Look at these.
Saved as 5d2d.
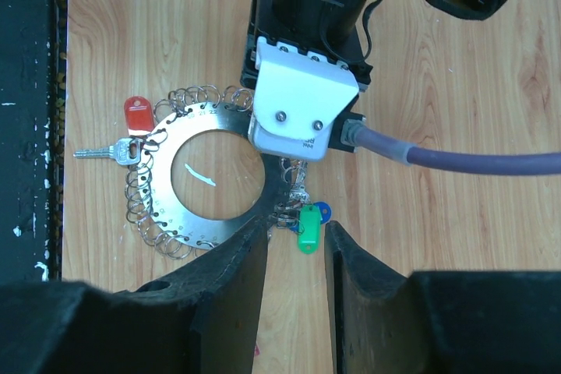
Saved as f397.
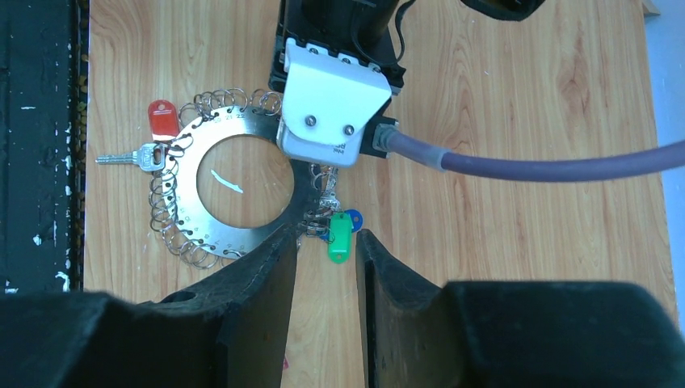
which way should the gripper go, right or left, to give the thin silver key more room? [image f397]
Right.
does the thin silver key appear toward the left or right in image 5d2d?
Left.
